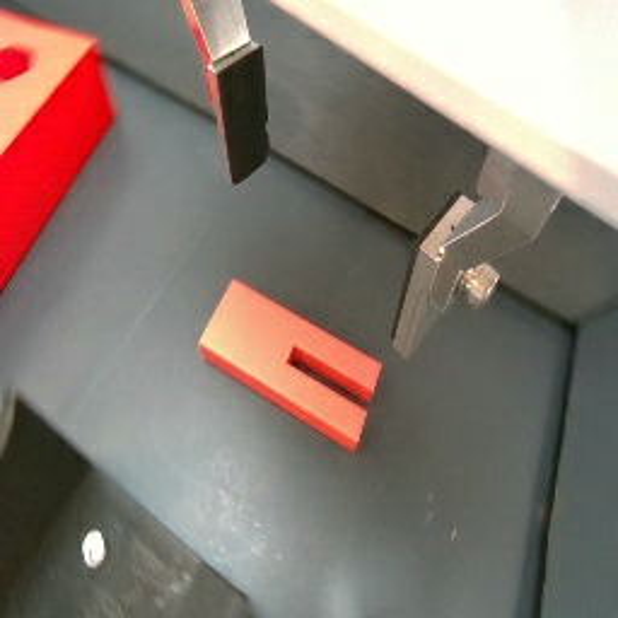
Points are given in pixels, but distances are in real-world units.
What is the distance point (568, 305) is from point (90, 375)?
30.3 cm

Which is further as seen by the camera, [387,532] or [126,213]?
[126,213]

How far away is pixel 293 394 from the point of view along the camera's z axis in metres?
0.209

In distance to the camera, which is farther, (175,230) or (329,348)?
(175,230)

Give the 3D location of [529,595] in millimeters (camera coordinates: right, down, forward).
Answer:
(114, 108, 187)

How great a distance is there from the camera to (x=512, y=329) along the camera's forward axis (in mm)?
251

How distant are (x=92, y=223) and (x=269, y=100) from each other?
150 millimetres

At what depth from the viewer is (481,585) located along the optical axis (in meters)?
0.188

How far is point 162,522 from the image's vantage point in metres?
0.193

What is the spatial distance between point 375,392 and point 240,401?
0.266 ft

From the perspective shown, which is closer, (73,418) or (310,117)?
(73,418)

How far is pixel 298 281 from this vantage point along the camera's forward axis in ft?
0.853

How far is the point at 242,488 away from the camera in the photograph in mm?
202

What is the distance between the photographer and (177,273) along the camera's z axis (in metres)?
0.258

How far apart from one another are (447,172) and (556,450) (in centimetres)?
14.6

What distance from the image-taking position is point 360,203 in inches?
11.43

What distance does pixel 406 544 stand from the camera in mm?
194

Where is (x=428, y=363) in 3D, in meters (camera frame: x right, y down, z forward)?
(0.080, 0.026, 0.238)

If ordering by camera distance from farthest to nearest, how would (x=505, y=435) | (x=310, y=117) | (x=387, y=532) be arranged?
(x=310, y=117) → (x=505, y=435) → (x=387, y=532)

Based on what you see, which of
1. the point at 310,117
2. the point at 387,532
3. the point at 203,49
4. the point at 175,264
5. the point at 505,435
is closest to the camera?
the point at 203,49

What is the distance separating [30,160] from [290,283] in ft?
0.606

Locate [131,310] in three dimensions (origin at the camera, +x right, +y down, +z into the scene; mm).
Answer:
(-111, 1, 245)
